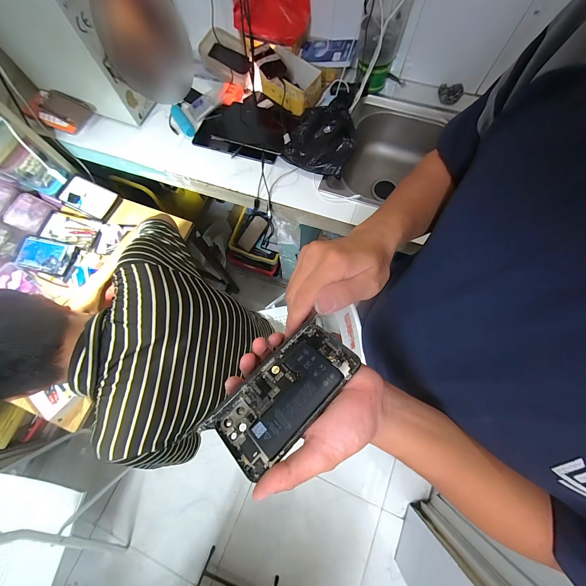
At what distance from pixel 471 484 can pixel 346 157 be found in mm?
732

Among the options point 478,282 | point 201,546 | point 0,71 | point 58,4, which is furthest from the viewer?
point 201,546

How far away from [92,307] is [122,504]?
106.5cm

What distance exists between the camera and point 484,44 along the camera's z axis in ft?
2.252

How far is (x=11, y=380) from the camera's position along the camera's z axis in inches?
15.58

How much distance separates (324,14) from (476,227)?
1265 mm

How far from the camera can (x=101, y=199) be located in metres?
0.814

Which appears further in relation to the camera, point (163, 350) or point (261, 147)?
point (261, 147)

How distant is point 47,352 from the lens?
42.3cm

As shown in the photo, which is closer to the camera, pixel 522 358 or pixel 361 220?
pixel 522 358

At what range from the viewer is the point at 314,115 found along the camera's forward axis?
2.446 ft

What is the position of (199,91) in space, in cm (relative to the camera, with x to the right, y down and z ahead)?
(-29.8, -64.5, 83.0)

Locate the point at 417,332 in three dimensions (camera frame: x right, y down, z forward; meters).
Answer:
(0.147, 0.046, 0.307)

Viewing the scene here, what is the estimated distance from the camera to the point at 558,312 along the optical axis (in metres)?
0.185

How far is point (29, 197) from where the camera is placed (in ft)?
2.843

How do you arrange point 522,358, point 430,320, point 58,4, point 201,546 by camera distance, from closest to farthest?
point 522,358, point 430,320, point 58,4, point 201,546

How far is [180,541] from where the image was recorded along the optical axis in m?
1.142

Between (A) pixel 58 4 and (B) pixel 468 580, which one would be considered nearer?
(A) pixel 58 4

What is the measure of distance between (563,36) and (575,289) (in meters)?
0.180

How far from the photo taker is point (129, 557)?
3.617 ft

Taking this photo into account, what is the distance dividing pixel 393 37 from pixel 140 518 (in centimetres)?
195.7

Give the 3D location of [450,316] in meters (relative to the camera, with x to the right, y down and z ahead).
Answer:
(0.163, 0.024, 0.267)

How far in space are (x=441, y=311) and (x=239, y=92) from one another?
904mm
